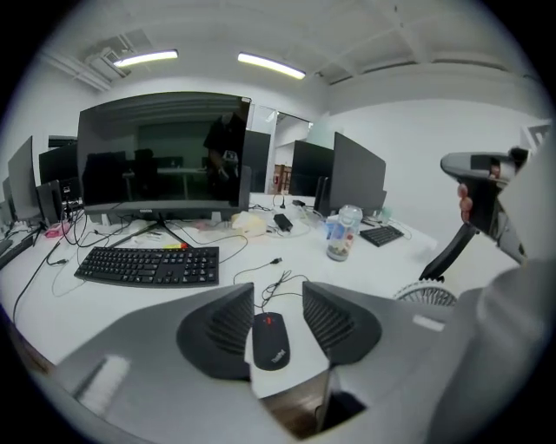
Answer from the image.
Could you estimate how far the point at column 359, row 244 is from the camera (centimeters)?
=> 52.5 centimeters.
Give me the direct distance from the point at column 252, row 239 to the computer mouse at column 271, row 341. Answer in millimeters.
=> 344 millimeters.
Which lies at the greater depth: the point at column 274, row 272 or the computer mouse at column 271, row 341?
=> The point at column 274, row 272.
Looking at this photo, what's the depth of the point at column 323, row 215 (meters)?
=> 0.735 meters.
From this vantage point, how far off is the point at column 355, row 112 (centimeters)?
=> 189.5 centimeters.
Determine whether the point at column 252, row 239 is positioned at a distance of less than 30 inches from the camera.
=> Yes.
